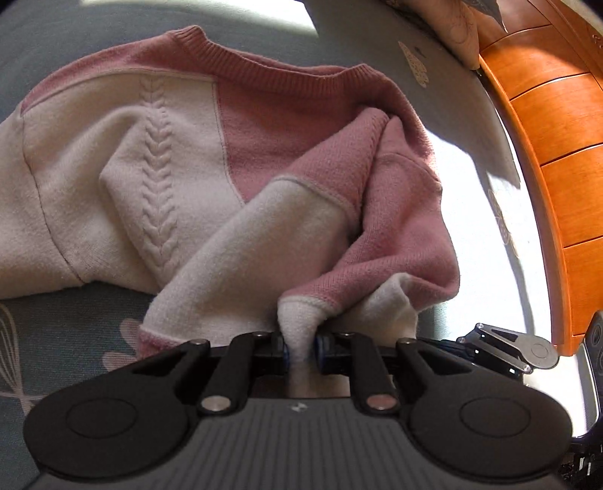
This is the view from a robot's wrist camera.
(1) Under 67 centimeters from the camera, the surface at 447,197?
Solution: yes
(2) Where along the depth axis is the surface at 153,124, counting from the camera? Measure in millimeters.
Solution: ~160 millimeters
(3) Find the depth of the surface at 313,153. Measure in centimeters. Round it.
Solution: ~17 centimeters
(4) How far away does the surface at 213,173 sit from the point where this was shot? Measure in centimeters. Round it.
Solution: ~18 centimeters
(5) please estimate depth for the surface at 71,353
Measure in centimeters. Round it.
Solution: ~12 centimeters
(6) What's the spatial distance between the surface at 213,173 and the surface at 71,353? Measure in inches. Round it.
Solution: ~6 inches
